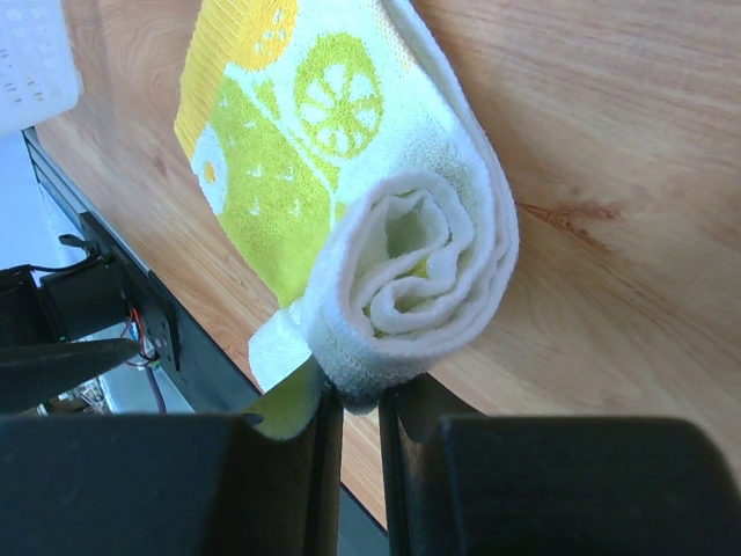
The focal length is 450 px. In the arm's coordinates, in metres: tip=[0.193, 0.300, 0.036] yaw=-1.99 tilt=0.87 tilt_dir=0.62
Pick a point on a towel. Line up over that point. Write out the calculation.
Towel: at (345, 167)
Spot straight below the gripper: (408, 311)
Error right in the image ≈ -0.016 m
Error up in the image ≈ 0.052 m
Image right, in the arm's axes = (cos(yaw), sin(yaw)) = (cos(-1.99), sin(-1.99)) = (-0.407, -0.913)
Image up, in the arm's axes = (-sin(yaw), cos(yaw)) = (0.913, -0.407)
Move = error right × image right + error up × image up = -0.016 × (-0.407, -0.913) + 0.052 × (0.913, -0.407) = (0.054, -0.007) m
Target = tip + move = (0.193, 0.300) + (0.054, -0.007) = (0.247, 0.293) m
Length of the move = √(0.054² + (-0.007)²) = 0.054 m
Lined up before moving (within 0.02 m)? 0.054 ≥ 0.02, so no
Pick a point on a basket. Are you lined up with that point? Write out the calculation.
Basket: at (39, 78)
Spot straight below the gripper: (408, 311)
Error right in the image ≈ -0.315 m
Error up in the image ≈ 0.072 m
Image right, in the arm's axes = (cos(yaw), sin(yaw)) = (cos(-1.99), sin(-1.99)) = (-0.407, -0.913)
Image up, in the arm's axes = (-sin(yaw), cos(yaw)) = (0.913, -0.407)
Move = error right × image right + error up × image up = -0.315 × (-0.407, -0.913) + 0.072 × (0.913, -0.407) = (0.194, 0.258) m
Target = tip + move = (0.193, 0.300) + (0.194, 0.258) = (0.387, 0.558) m
Length of the move = √(0.194² + 0.258²) = 0.323 m
Lined up (within 0.02 m)? 0.323 ≥ 0.02, so no
